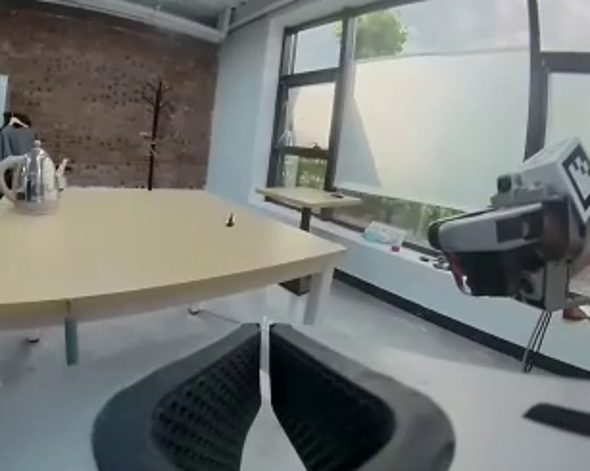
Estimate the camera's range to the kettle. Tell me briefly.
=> It's 0.63 meters away.
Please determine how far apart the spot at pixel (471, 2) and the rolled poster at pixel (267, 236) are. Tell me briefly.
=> I don't see a rolled poster.
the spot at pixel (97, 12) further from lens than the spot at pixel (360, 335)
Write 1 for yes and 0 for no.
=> 1
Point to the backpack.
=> I can't see the backpack here.
